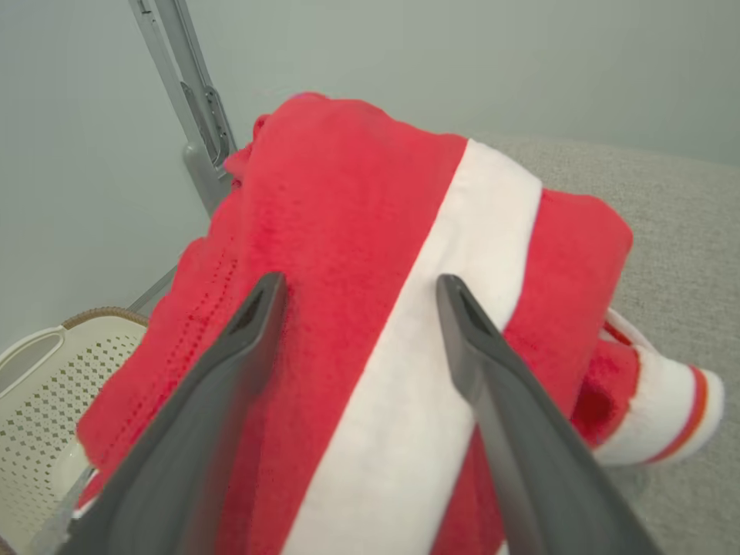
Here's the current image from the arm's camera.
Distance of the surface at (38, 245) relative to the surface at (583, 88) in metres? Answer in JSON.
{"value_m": 0.731}
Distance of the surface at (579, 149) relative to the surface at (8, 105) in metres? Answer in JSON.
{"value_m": 0.545}
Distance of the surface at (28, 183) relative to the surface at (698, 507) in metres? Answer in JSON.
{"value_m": 0.588}
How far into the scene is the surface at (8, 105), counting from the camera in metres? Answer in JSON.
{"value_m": 0.348}
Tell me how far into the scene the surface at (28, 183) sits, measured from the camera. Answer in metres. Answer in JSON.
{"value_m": 0.389}
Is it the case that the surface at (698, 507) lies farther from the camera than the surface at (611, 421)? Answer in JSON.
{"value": true}
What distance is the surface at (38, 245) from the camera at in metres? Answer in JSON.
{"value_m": 0.422}
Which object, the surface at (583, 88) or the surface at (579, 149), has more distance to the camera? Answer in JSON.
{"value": "surface at (583, 88)"}
